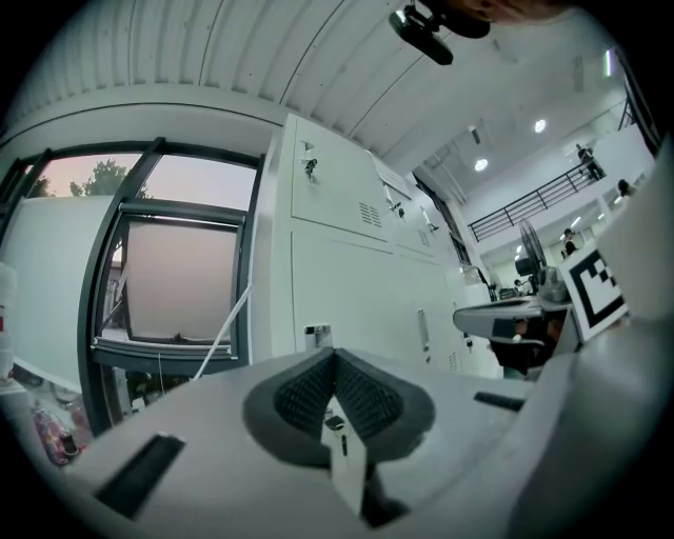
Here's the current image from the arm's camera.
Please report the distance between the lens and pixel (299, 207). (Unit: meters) 0.272 meters
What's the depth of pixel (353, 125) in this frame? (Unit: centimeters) 120.1 centimeters
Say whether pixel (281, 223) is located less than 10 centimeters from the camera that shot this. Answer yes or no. no
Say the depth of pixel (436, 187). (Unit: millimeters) 4222 millimeters
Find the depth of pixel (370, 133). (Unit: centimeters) 128.3 centimeters
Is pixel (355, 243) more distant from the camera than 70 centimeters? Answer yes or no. no
